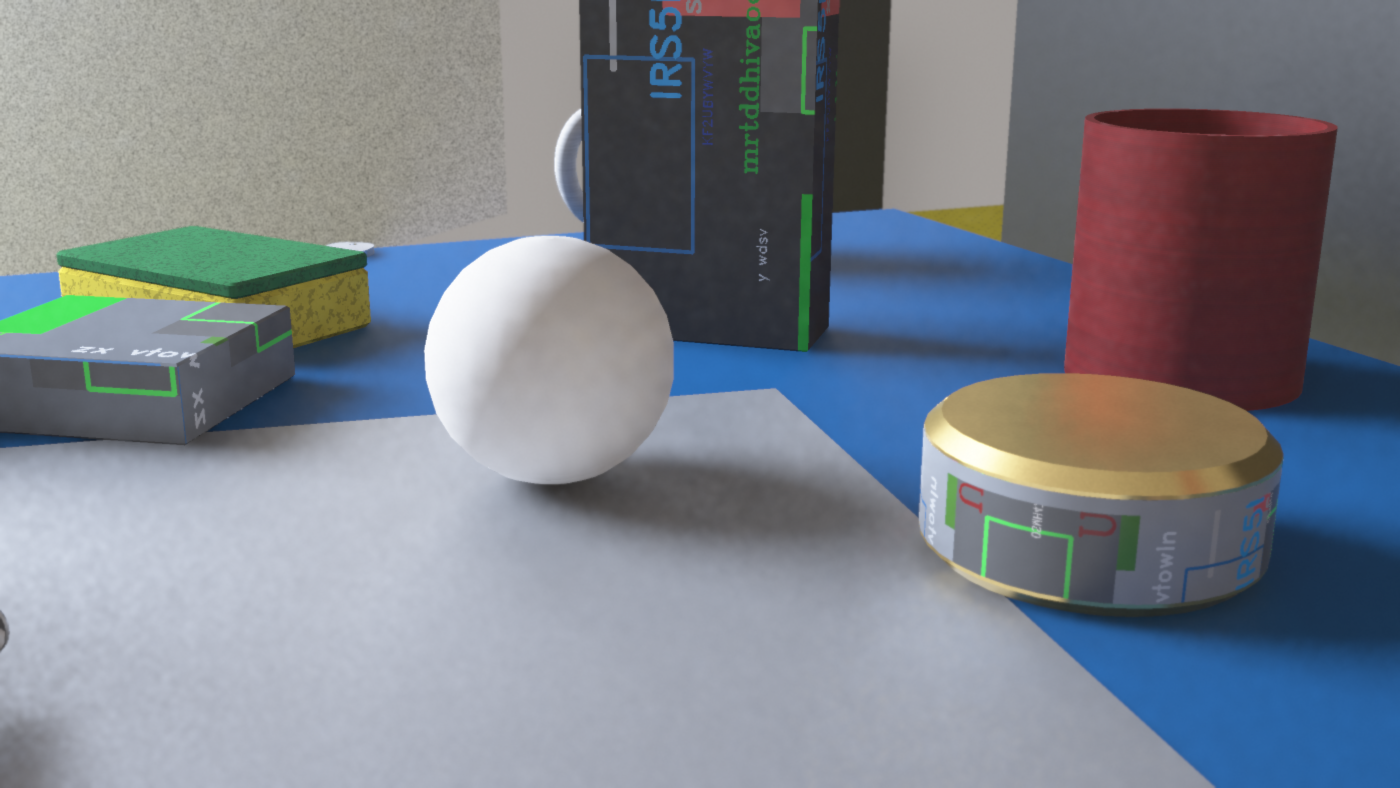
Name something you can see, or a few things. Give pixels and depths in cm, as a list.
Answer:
- ball (549, 360): 36.6 cm
- mug (1199, 249): 45.8 cm

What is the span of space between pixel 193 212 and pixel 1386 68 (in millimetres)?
3899

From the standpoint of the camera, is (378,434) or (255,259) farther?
(255,259)

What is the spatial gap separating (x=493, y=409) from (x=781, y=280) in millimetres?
189

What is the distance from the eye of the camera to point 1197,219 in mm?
456

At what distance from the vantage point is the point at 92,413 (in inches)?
17.20

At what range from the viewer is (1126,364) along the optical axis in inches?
18.91

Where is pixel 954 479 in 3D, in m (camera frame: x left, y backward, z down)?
(-0.060, -0.338, 0.020)

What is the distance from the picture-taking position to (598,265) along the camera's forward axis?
15.03 inches

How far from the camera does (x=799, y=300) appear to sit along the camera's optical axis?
21.04 inches

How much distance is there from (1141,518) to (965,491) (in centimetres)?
4.0

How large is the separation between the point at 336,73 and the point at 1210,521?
14.964ft

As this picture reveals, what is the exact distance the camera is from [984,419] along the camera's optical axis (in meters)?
0.351

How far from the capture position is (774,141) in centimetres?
52.0

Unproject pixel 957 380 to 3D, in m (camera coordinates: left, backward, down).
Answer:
(-0.091, -0.506, -0.005)

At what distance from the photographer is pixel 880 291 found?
2.088ft

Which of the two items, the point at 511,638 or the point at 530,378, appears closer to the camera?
the point at 511,638

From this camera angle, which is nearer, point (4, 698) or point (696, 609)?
point (4, 698)
